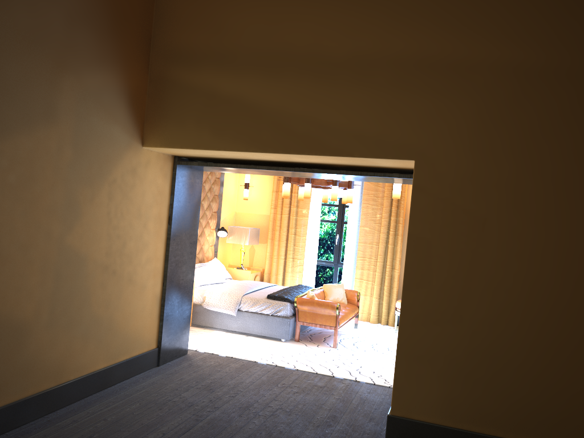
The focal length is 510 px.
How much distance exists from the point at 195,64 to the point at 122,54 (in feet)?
2.04

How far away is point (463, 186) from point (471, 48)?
104cm

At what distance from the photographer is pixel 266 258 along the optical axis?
30.3ft

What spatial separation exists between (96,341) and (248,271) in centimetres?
456

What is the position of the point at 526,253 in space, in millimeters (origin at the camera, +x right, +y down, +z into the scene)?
(1708, 174, 3690)

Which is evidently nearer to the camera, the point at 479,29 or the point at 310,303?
the point at 479,29

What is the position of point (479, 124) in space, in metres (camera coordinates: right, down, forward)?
(1.41, -0.79, 3.80)

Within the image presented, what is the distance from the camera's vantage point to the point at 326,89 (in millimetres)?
4166

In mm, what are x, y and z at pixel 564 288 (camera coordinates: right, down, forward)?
(1944, 419, 3609)

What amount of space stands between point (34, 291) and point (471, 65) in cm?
363

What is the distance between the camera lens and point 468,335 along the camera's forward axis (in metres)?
3.81

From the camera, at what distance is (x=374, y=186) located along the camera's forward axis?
28.5ft

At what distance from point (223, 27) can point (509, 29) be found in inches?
92.4

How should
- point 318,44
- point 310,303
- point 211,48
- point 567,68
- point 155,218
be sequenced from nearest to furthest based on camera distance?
point 567,68
point 318,44
point 211,48
point 155,218
point 310,303

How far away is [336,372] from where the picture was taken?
562 cm

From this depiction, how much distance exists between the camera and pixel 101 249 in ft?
14.1

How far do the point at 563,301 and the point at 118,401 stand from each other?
141 inches

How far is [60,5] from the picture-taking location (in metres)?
3.63

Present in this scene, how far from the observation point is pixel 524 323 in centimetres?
369

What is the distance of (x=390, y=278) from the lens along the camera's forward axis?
854cm

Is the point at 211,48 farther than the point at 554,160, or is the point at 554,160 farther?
the point at 211,48

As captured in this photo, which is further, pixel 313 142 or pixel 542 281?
pixel 313 142

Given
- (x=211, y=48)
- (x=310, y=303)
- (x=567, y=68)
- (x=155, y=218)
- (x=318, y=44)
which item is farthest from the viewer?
(x=310, y=303)
